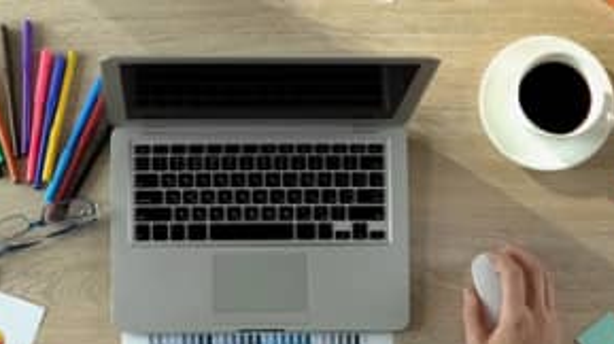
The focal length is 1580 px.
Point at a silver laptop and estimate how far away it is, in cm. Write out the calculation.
Location: (260, 190)
Edge pixels: (111, 207), (404, 177)
Span in pixels = √((404 − 111)² + (207 − 177)²) = 295 px
Real span ≈ 31.9 cm
Distance = focal length × real span ÷ span in pixels = 1580 × 31.9 ÷ 295 = 170.9 cm
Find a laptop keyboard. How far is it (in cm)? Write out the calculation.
Location: (260, 194)
Edge pixels: (134, 192), (385, 194)
Span in pixels = √((385 − 134)² + (194 − 192)²) = 251 px
Real span ≈ 27.1 cm
Distance = focal length × real span ÷ span in pixels = 1580 × 27.1 ÷ 251 = 170.6 cm
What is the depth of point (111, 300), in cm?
171.1
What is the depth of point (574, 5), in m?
1.767
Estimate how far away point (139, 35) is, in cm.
175.0
